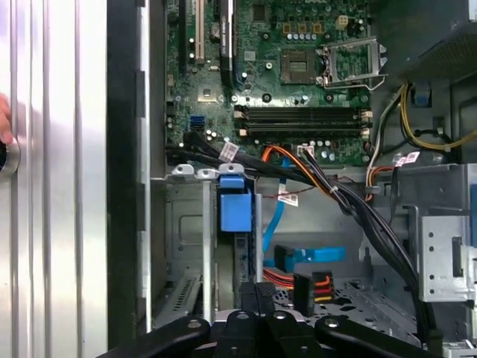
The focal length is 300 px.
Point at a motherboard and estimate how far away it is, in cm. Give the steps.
Location: (264, 72)
Edges: (167, 79), (366, 83)
Size in pixels = sqrt((366 - 167)**2 + (83 - 79)**2) = 199 px
Physical size ~ 23.6 cm
Depth = focal length * physical size / size in pixels = 300 * 23.6 / 199 = 35.6 cm
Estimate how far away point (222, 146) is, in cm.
35.1
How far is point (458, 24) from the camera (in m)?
0.227
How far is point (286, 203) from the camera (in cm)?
37.1
